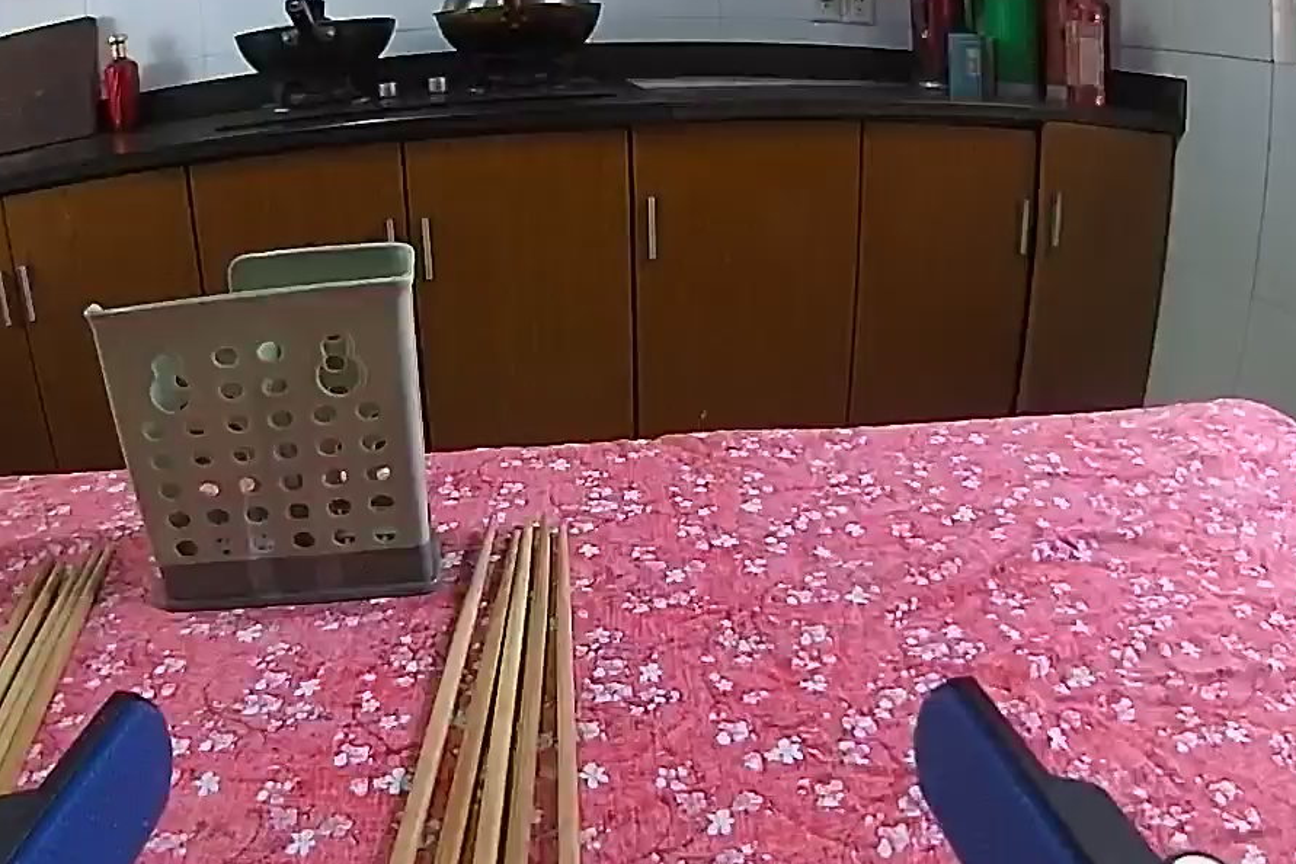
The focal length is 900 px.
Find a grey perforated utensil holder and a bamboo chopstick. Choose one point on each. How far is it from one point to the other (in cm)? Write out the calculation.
Grey perforated utensil holder: pixel (268, 406), depth: about 34.9 cm
Bamboo chopstick: pixel (461, 636), depth: about 35.1 cm
Offset in the image plane: about 12.0 cm
Depth offset = 35.1 - 34.9 = 0.2 cm
Total distance = sqrt(offset in the image plane^2 + depth offset^2) = sqrt(12.0^2 + 0.2^2) = 12.0 cm
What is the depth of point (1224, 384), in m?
1.418
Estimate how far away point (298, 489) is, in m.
0.368
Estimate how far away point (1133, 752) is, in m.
0.260
